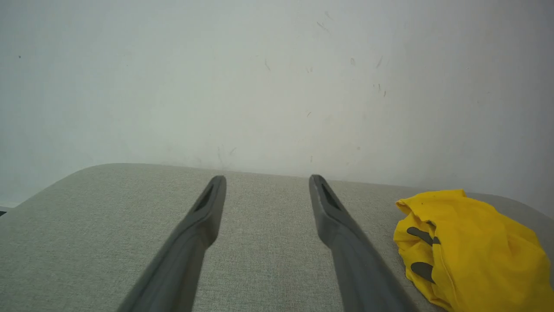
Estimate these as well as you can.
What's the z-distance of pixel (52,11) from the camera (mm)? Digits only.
471
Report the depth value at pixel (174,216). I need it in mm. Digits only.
314
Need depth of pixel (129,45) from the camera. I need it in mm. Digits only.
504
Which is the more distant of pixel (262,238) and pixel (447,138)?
pixel (447,138)
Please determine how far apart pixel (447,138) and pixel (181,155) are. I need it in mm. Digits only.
748
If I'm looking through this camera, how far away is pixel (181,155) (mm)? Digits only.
620
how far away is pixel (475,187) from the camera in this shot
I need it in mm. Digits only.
643
